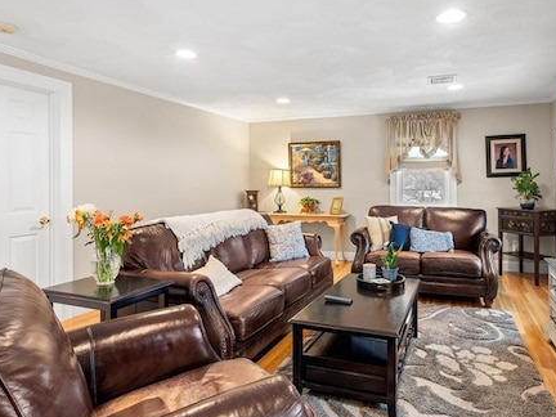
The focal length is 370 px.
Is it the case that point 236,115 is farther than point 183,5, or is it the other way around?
point 236,115

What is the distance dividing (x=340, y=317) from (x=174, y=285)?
1032mm

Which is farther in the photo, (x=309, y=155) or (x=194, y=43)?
(x=309, y=155)

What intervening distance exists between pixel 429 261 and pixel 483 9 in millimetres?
2420

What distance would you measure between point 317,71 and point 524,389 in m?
2.96

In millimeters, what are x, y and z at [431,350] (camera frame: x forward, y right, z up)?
(2611, 1109, -1016)

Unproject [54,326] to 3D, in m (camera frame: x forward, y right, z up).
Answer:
(1.28, -0.68, -0.36)

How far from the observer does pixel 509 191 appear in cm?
467

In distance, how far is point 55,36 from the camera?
286cm

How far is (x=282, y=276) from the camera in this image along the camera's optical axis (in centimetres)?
311

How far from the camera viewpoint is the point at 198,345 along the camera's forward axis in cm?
173

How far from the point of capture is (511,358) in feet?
7.99

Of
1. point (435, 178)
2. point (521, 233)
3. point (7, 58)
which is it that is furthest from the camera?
point (435, 178)

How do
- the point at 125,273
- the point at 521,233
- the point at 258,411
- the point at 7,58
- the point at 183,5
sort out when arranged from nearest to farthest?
the point at 258,411 < the point at 183,5 < the point at 125,273 < the point at 7,58 < the point at 521,233

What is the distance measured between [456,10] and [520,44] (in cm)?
92

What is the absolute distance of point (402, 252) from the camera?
3979 mm

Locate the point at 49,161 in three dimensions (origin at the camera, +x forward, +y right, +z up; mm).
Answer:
(3582, -2009, 432)

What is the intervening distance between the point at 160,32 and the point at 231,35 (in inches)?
19.4

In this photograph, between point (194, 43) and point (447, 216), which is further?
point (447, 216)

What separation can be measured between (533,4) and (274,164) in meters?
4.46

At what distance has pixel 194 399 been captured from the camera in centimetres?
143

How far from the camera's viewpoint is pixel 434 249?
3992 mm

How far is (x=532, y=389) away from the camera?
2.07 meters
